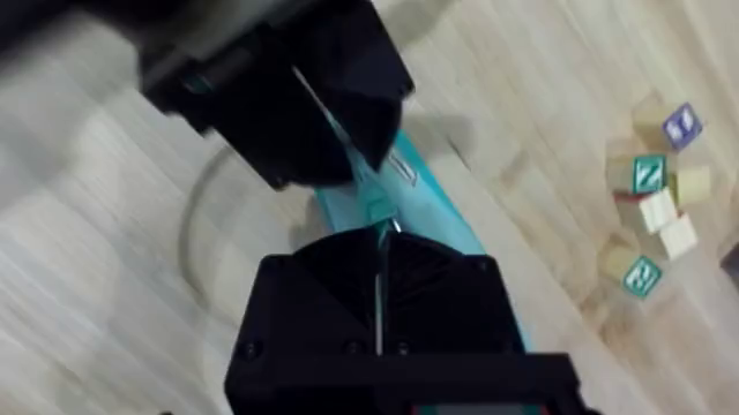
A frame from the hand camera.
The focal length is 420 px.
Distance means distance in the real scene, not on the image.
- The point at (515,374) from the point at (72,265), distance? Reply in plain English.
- The distance is about 32.4 cm.
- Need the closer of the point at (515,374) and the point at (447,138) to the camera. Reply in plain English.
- The point at (515,374) is the nearer one.
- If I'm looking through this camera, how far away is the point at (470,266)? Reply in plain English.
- That's 16.3 cm.
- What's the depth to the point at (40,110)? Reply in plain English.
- It's about 28.6 cm away.
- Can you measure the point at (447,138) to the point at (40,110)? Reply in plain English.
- ~28.9 cm
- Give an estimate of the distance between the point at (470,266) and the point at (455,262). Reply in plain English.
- About 0.6 cm apart.
